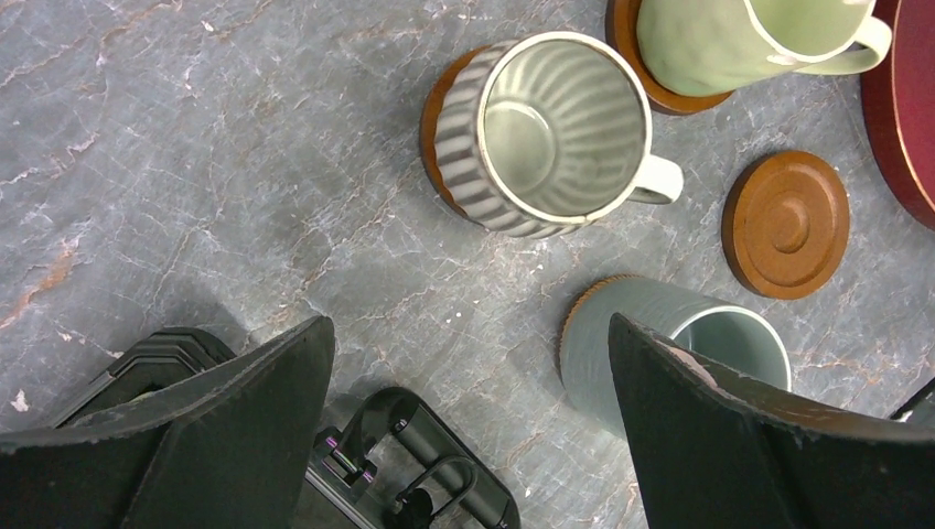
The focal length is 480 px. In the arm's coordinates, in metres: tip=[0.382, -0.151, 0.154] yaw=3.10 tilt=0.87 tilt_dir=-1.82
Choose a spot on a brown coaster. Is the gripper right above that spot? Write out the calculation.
Brown coaster: pixel (787, 214)
Going straight down, the gripper lands at: (415, 287)
Offset right in the picture ≈ 0.276 m
Offset up in the picture ≈ 0.046 m
Picture right, in the arm's axes = (cos(yaw), sin(yaw)) = (cos(3.10), sin(3.10)) = (-0.999, 0.042)
Picture up, in the arm's axes = (-sin(yaw), cos(yaw)) = (-0.042, -0.999)
Move = offset right × picture right + offset up × picture up = 0.276 × (-0.999, 0.042) + 0.046 × (-0.042, -0.999) = (-0.278, -0.034) m
Goal = tip + move = (0.382, -0.151) + (-0.278, -0.034) = (0.104, -0.185) m
Distance to move = √((-0.278)² + (-0.034)²) = 0.280 m
Lined up (within 0.02 m)? 0.280 ≥ 0.02, so no
